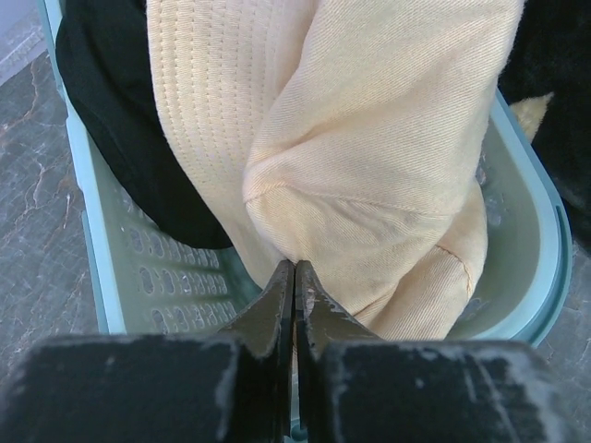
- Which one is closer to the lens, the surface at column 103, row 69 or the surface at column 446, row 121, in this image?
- The surface at column 446, row 121
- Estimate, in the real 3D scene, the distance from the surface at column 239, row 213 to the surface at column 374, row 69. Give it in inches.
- 4.1 inches
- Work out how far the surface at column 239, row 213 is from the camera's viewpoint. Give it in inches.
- 7.3 inches
